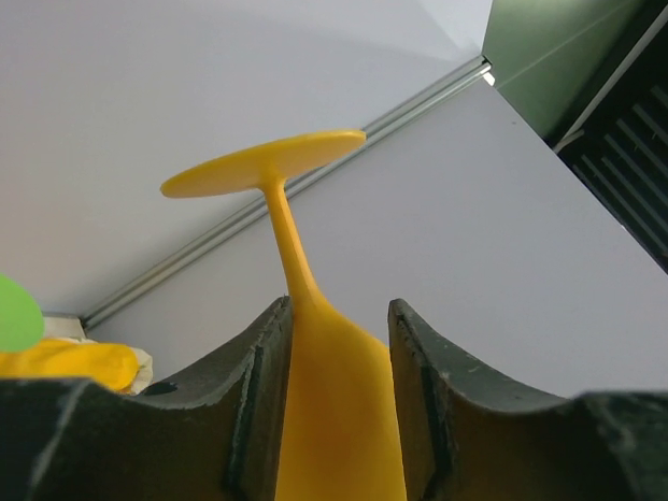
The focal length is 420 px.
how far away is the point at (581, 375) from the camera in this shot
~0.674 m.
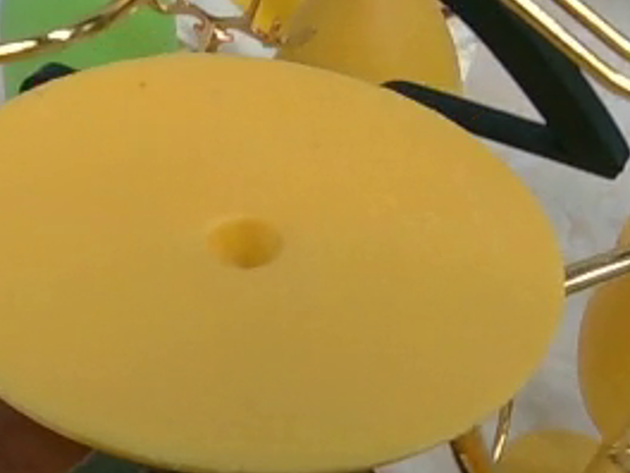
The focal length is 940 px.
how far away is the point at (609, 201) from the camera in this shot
~0.587 m.
